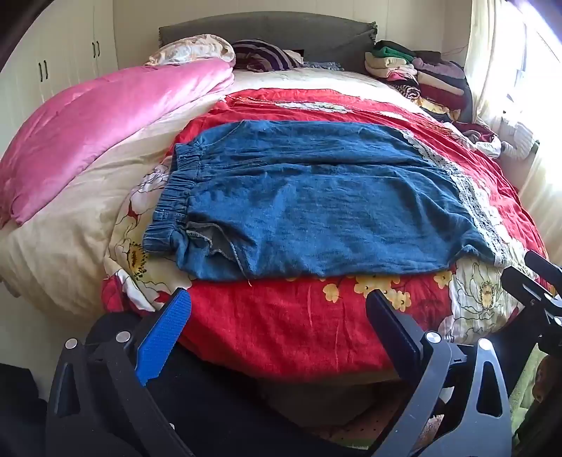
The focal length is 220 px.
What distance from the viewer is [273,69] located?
46.63 inches

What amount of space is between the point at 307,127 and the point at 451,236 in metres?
0.286

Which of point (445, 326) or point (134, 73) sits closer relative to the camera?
point (445, 326)

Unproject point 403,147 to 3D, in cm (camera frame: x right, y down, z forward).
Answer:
(25.7, -17.4, 37.1)

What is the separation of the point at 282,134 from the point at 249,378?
339mm

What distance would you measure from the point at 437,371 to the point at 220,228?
0.600ft

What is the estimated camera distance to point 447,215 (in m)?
0.221

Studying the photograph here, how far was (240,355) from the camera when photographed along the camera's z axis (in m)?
0.156

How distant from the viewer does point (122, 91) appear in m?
0.394

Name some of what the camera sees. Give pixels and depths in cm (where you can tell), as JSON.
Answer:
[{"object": "red flowered bedspread", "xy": [281, 323], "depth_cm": 17.0}, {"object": "grey headboard", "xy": [266, 31]}, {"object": "pink quilt", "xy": [98, 129]}, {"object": "elastic waistband", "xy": [172, 207], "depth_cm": 20.2}]

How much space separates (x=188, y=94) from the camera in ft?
1.910

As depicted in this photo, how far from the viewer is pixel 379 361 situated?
154 mm

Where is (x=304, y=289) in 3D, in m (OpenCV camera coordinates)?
(0.022, 0.050, 0.185)

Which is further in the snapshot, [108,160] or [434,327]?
[108,160]

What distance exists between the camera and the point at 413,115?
0.569 meters

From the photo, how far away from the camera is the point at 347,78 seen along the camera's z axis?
110.1 cm

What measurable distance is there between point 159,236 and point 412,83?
196.7 centimetres

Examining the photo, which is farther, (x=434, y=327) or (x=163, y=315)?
(x=434, y=327)
